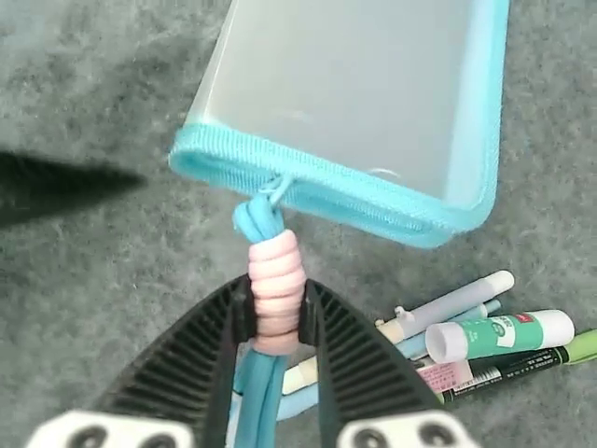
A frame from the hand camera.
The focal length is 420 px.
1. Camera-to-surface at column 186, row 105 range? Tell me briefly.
The surface at column 186, row 105 sits about 0.228 meters away.
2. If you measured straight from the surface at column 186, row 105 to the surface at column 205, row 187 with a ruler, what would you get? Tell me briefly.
Close to 0.046 meters.
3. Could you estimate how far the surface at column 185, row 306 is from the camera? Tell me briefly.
Somewhere near 0.223 meters.
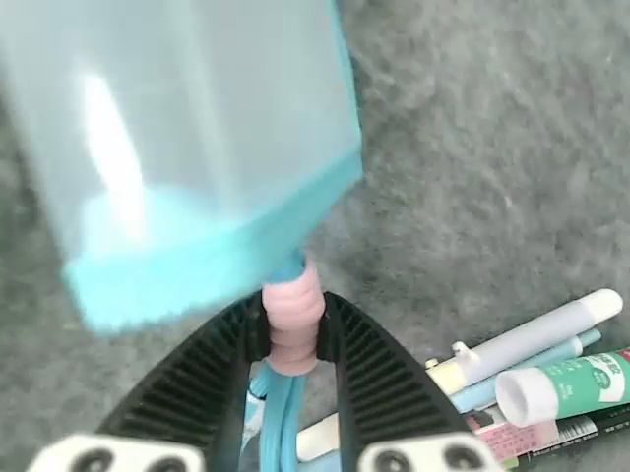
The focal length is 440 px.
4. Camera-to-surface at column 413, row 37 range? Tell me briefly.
The surface at column 413, row 37 sits about 0.174 meters away.
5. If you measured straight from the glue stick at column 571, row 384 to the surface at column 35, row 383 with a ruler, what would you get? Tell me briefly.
Close to 0.207 meters.
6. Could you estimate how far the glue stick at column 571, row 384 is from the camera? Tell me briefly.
Somewhere near 0.168 meters.
